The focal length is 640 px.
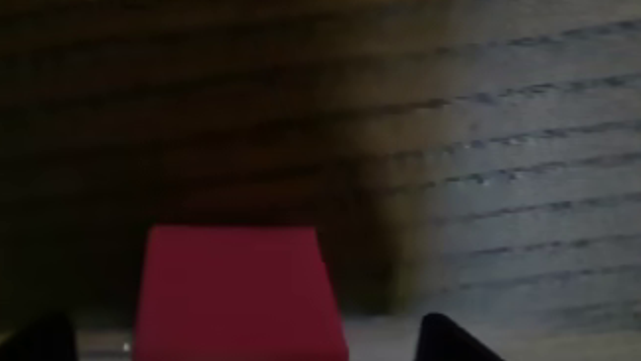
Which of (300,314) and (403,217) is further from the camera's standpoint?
(403,217)

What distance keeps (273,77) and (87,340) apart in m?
0.054

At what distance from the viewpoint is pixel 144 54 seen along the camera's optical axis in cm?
8.4

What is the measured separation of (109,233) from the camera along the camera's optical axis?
0.096 metres

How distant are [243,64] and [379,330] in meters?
0.053

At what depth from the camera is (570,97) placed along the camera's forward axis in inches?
3.93

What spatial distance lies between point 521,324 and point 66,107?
0.273 feet

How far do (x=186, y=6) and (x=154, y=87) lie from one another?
12mm

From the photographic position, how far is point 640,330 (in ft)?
0.399

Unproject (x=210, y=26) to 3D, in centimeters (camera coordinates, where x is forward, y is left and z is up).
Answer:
(8.3, 1.5, 2.1)

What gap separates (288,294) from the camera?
3.29 inches

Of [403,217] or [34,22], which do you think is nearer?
[34,22]

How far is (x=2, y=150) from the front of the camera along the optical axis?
87mm

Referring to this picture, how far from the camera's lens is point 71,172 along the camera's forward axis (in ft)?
0.295

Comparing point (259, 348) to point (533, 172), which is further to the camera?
point (533, 172)

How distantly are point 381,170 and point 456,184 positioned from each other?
13mm

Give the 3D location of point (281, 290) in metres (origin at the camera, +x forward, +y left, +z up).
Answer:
(0.084, 0.005, -0.014)

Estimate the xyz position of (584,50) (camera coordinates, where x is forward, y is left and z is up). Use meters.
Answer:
(0.097, -0.038, 0.019)

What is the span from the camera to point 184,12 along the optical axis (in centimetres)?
8.2

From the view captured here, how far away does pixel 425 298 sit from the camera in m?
0.112
